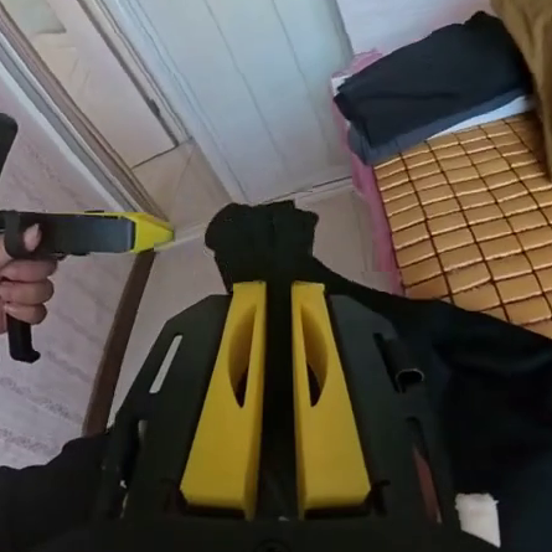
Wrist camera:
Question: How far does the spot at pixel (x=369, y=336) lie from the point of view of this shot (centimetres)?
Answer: About 9.0 centimetres from the camera.

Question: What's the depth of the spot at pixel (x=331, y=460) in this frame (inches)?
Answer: Close to 2.4 inches.

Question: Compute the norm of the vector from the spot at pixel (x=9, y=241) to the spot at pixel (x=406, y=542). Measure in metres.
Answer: About 0.250 metres, straight-line.

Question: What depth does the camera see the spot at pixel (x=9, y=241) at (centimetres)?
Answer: 18.7 centimetres or so.

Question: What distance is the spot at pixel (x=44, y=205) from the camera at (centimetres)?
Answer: Somewhere near 117.5 centimetres.

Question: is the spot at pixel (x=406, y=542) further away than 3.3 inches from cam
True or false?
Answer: false

